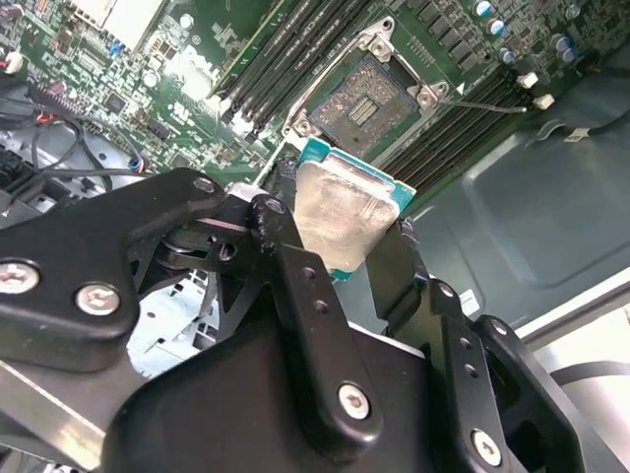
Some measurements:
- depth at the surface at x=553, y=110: 10 inches
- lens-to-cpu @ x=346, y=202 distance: 6 inches
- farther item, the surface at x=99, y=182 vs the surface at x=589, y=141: The surface at x=99, y=182
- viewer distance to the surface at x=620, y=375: 12 inches
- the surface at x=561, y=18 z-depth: 9 inches
